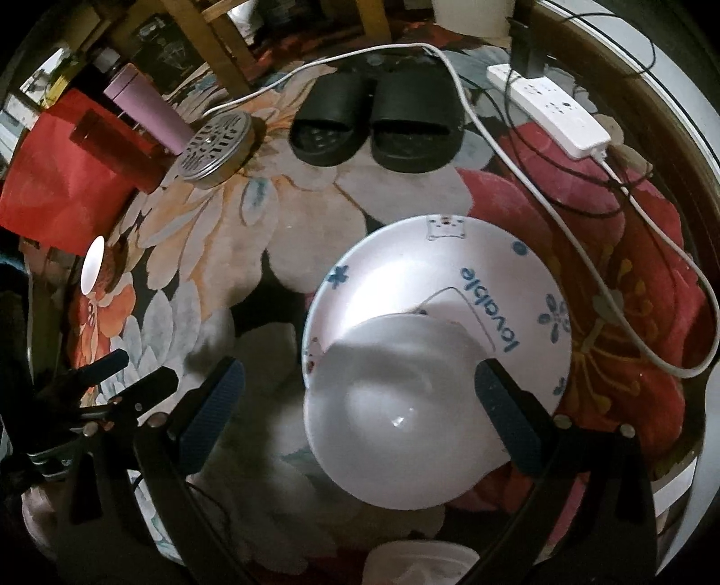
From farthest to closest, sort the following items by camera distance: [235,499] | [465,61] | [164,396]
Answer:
[465,61] > [235,499] > [164,396]

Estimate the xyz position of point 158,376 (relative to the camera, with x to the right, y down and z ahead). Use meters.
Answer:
(-0.123, 0.056, 0.134)

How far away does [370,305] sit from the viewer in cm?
20.8

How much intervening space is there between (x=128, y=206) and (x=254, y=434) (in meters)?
0.536

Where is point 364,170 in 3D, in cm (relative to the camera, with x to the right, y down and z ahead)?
(1.0, -12.8, 28.4)

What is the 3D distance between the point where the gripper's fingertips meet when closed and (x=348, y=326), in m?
0.078

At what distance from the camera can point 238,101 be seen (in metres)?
0.387

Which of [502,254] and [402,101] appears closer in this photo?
[502,254]

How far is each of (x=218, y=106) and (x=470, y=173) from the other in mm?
448

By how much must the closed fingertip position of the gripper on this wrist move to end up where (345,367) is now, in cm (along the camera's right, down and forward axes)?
(-0.6, 0.8, 2.0)

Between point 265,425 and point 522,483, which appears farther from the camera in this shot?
point 265,425

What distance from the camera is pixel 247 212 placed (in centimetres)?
31.1

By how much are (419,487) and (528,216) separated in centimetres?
24.7

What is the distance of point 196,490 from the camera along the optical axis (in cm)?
23.0

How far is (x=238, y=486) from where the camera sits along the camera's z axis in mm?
222

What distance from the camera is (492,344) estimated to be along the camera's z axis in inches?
7.05

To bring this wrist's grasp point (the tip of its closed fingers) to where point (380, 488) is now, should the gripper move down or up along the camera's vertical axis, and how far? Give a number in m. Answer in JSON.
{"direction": "down", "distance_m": 0.074}

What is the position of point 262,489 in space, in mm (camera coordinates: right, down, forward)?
(-96, 209, 216)

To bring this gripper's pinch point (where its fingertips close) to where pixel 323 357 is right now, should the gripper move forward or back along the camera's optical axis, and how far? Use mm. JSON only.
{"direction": "forward", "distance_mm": 21}

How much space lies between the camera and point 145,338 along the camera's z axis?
12.13 inches

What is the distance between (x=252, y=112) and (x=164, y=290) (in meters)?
0.321

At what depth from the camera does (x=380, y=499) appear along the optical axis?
0.383ft

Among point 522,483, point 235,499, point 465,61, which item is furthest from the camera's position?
point 465,61

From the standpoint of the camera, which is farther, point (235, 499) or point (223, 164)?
point (223, 164)

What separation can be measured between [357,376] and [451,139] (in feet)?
0.799

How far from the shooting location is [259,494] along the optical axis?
8.46 inches

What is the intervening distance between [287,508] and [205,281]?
0.892 feet
